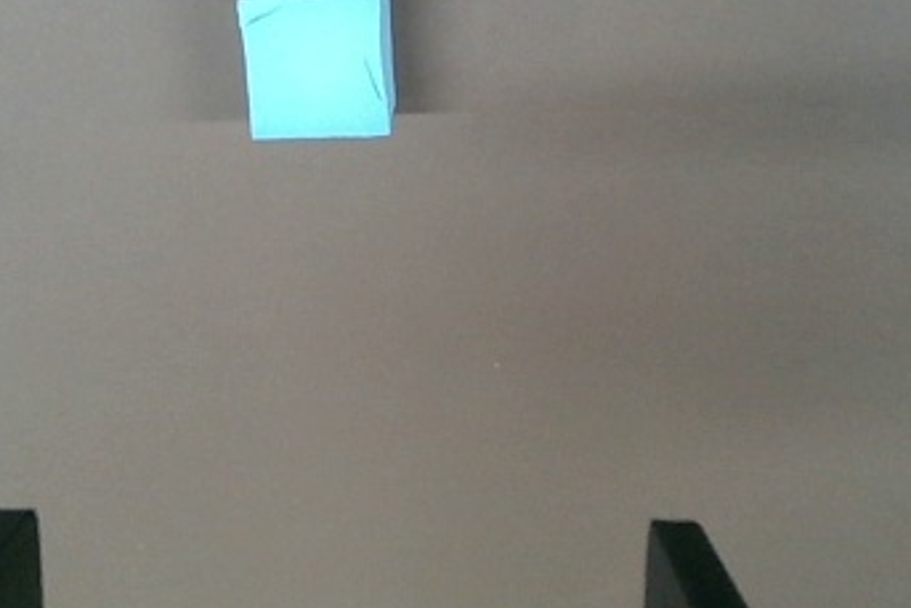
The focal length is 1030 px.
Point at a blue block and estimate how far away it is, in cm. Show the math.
Position in the image: (314, 30)
Edges: (245, 61), (391, 54)
Apparent size = √((391 - 245)² + (61 - 54)²) = 146 px
True size ≈ 6.0 cm
Distance from the camera = focal length × true size / apparent size = 1030 × 6.0 / 146 = 42.3 cm
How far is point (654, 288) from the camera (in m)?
0.516
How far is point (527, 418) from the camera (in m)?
0.544
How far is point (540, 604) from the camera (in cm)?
58.4
